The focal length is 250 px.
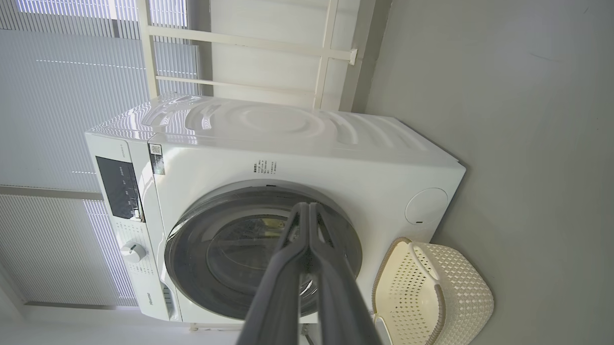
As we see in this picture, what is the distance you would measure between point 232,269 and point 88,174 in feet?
4.32

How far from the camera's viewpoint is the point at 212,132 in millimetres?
509

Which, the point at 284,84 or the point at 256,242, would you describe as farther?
the point at 284,84

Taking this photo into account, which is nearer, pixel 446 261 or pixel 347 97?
pixel 446 261

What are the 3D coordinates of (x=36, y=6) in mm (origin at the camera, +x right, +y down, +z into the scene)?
(-1299, -798, 1045)

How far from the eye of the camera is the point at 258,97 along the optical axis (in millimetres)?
1172

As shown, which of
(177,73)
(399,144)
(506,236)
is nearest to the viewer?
(506,236)

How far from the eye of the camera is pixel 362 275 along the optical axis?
66.3cm

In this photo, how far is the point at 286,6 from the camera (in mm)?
1046

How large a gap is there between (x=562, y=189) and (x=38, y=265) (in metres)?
2.60

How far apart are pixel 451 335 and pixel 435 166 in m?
0.31

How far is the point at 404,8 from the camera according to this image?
2.926 feet

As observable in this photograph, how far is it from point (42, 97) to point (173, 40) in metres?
0.83

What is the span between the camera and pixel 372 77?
1.12 m

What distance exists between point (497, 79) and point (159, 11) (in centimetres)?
128.3

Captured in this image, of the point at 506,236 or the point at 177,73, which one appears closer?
the point at 506,236

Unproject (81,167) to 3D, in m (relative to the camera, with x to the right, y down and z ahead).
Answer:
(-1.299, -0.026, 1.349)

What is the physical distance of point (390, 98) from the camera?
95.6 centimetres

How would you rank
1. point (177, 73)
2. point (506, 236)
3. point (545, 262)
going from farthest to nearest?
point (177, 73)
point (506, 236)
point (545, 262)

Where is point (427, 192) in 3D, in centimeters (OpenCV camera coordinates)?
(26.2, 4.3, 54.6)

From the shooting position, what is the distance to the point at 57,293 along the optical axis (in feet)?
5.45

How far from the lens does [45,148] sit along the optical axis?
1.29 m

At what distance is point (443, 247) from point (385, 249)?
137 mm
